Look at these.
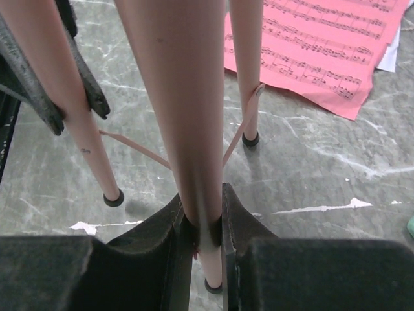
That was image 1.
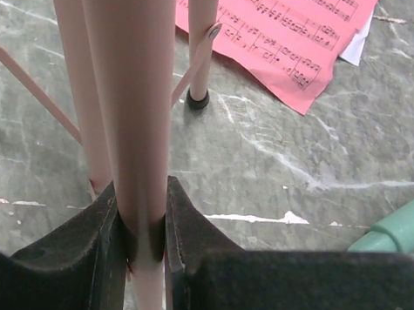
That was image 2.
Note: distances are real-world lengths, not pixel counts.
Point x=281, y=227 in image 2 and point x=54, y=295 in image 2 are twenty-nine centimetres apart.
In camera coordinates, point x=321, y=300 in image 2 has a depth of three centimetres.
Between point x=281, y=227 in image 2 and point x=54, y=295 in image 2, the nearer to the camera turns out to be point x=54, y=295 in image 2.
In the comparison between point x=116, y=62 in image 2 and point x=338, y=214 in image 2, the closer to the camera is point x=116, y=62 in image 2.
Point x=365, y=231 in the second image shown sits thirty-four centimetres from the camera.
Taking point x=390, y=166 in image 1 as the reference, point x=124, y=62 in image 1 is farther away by eleven centimetres.
